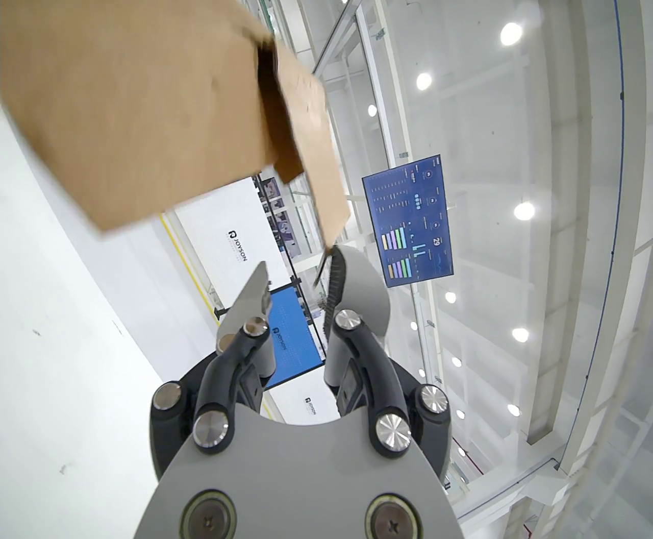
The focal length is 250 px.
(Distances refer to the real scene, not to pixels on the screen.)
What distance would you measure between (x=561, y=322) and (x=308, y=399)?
404.8cm

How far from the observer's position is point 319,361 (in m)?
3.581

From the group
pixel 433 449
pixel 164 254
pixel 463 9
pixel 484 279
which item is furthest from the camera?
pixel 484 279

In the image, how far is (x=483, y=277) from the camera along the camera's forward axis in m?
3.934

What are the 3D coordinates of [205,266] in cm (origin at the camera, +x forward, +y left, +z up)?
(286.2, 122.9, -4.7)

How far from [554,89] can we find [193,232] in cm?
413.9

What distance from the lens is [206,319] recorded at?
2.486 metres

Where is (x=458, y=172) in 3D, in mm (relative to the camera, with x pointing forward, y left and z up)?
(3553, -2243, 1368)

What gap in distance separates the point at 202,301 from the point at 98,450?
96.60 inches

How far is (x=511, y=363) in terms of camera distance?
4012 millimetres

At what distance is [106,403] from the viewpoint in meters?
0.332

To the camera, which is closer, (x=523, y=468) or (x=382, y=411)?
(x=382, y=411)

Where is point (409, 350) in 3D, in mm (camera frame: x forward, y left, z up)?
(5927, -2442, -2185)

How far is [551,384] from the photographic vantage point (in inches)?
146.42

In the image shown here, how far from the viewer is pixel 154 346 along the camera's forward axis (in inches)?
61.55

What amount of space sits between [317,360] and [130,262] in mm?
2717

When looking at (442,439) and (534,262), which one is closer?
(442,439)

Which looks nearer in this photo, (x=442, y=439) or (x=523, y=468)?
(x=442, y=439)

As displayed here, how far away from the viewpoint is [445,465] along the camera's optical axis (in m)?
0.059

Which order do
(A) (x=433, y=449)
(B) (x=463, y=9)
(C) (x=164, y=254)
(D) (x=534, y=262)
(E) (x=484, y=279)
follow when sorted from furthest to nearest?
(E) (x=484, y=279) → (D) (x=534, y=262) → (B) (x=463, y=9) → (C) (x=164, y=254) → (A) (x=433, y=449)

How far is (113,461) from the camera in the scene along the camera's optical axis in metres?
0.303

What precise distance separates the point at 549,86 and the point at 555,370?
13.824ft

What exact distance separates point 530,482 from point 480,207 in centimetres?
502.6
